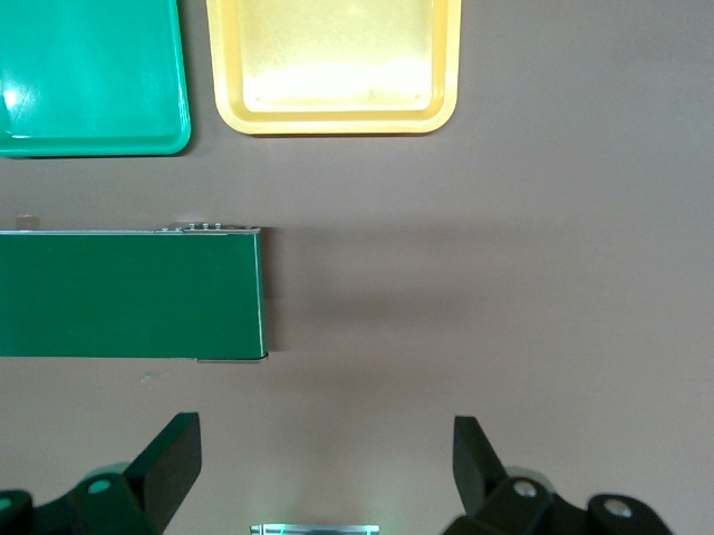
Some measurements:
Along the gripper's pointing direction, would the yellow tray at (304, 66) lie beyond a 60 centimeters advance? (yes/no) No
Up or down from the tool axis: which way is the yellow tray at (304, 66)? Up
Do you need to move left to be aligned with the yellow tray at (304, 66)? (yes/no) Yes
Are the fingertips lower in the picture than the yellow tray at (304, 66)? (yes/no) Yes
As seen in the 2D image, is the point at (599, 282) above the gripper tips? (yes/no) Yes
